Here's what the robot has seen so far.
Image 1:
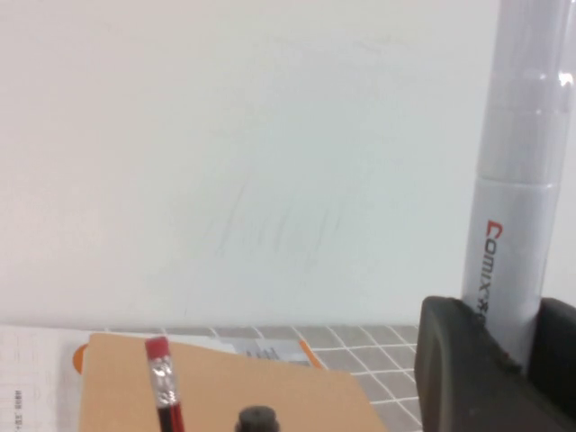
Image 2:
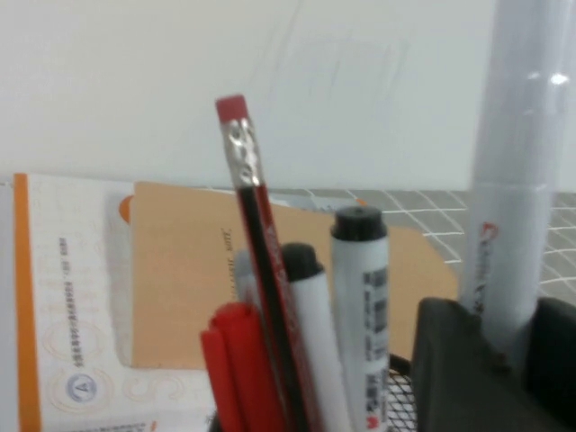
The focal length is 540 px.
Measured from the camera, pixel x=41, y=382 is nine inches away.
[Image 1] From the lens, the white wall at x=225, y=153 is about seventeen inches away.
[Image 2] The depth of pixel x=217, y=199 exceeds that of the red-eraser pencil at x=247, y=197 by eleven inches.
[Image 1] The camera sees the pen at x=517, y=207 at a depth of four inches.
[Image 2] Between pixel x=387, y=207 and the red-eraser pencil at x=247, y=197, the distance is sixteen inches.
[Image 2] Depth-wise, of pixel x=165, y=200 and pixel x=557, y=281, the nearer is pixel x=165, y=200.
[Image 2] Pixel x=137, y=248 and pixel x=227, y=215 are three inches apart.
